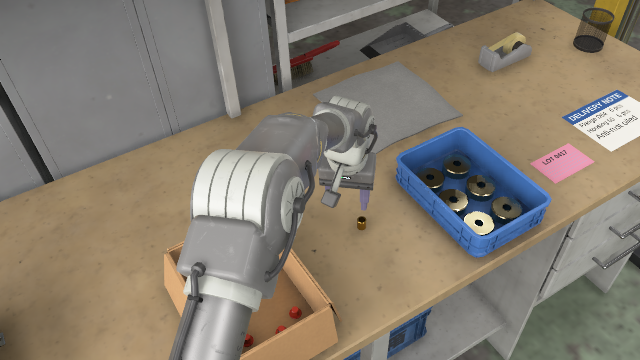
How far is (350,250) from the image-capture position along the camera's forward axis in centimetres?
111.3

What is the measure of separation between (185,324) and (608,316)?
6.145ft

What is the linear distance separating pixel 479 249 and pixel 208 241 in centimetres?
69.9

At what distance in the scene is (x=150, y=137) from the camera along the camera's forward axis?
54.28 inches

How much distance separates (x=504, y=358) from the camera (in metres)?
1.83

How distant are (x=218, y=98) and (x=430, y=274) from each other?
0.71 m

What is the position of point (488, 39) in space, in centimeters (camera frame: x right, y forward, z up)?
(50.2, 163.6, 41.9)

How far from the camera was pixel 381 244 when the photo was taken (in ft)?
3.68

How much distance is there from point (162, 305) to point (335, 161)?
0.44m

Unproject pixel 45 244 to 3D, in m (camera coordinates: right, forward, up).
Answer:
(-0.576, 1.150, -0.135)

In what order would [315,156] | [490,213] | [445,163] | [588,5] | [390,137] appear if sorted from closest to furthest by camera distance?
1. [315,156]
2. [490,213]
3. [445,163]
4. [390,137]
5. [588,5]

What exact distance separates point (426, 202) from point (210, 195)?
0.72 metres

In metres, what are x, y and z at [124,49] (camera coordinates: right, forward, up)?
(-0.428, 1.200, 0.285)

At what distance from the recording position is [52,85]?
116.4 cm

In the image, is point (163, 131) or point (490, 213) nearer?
point (490, 213)

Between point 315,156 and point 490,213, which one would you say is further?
point 490,213

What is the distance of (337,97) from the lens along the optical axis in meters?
0.84

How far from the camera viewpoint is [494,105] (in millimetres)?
1420

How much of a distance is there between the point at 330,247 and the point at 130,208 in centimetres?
45.6

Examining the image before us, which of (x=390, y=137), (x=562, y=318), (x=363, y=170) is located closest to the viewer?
(x=363, y=170)

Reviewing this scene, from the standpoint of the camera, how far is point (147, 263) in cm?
110.8

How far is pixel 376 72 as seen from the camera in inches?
60.21
